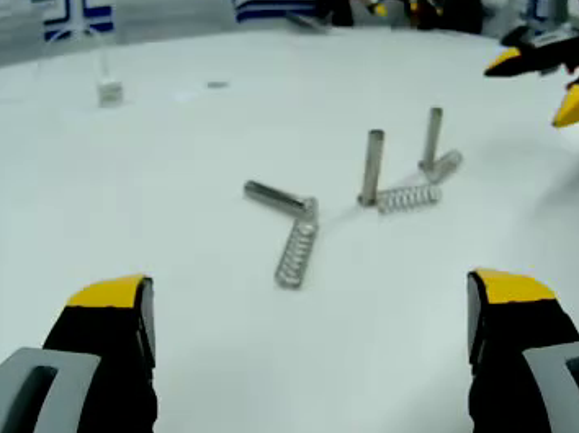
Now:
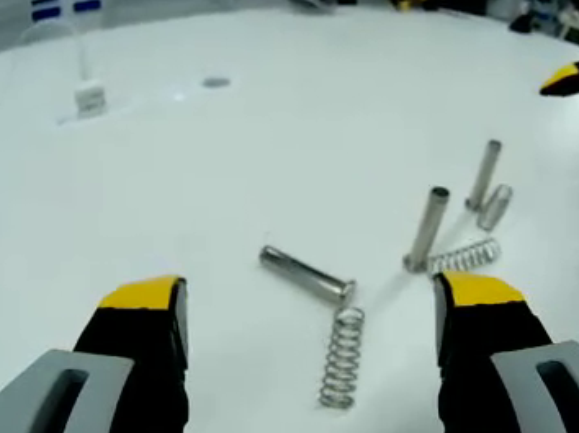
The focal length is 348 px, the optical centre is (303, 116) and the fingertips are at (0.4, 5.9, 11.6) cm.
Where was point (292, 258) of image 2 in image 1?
[269, 188]
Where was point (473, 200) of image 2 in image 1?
[425, 161]
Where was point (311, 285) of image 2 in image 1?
[282, 207]
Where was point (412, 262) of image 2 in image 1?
[365, 199]
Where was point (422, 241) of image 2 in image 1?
[370, 180]
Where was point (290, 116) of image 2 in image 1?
[278, 107]
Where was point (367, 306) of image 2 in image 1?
[324, 224]
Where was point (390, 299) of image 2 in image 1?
[344, 223]
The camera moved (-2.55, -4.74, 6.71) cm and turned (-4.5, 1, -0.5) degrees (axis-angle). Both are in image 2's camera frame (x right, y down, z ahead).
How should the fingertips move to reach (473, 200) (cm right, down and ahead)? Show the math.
In image 1: (425, 161)
Lens distortion: too large to triangulate
Depth ≈ 23.8 cm
Right of the camera ≈ 13.0 cm
Down from the camera ≈ 6.4 cm
Offset = (right, down, depth) − fingertips = (13.0, 6.4, 23.8) − (0.4, 5.9, 11.6) = (12.6, 0.5, 12.2) cm
Would closing now pinch that exact spot? no
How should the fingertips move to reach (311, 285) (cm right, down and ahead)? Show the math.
In image 1: (282, 207)
Lens distortion: too large to triangulate
Depth ≈ 17.1 cm
Right of the camera ≈ 0.4 cm
Down from the camera ≈ 9.1 cm
Offset = (right, down, depth) − fingertips = (0.4, 9.1, 17.1) − (0.4, 5.9, 11.6) = (0.0, 3.2, 5.5) cm
Would closing now pinch that exact spot? no
